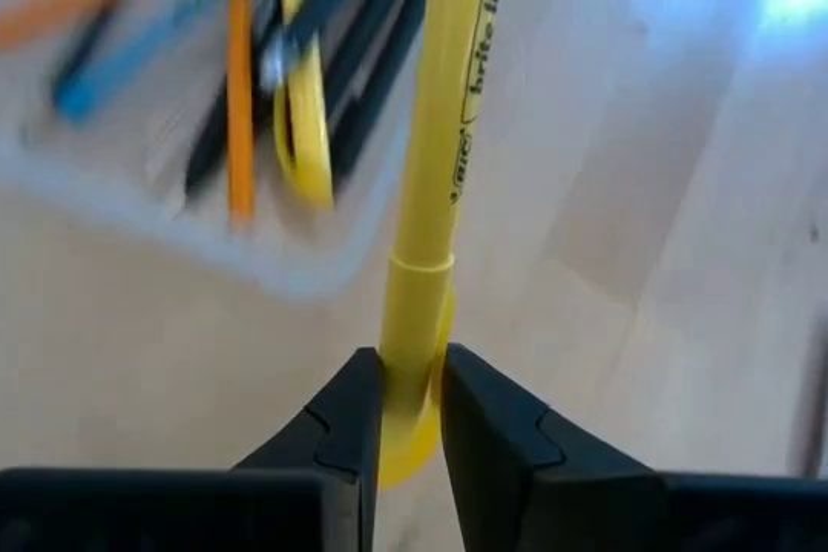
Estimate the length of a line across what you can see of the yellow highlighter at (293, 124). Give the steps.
Real size ~ 1.8 cm
Endpoints: (273, 127), (325, 122)
Size in pixels = sqrt((325 - 273)**2 + (127 - 122)**2) = 52 px
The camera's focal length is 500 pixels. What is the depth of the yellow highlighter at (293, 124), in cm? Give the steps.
Depth = focal length * real size / size in pixels = 500 * 1.8 / 52 = 17.3 cm
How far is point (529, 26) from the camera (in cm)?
21.1
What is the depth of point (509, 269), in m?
0.180
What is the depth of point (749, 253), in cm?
20.9
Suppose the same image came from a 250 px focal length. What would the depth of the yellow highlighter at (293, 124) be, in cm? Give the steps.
Depth = focal length * real size / size in pixels = 250 * 1.8 / 52 = 8.7 cm
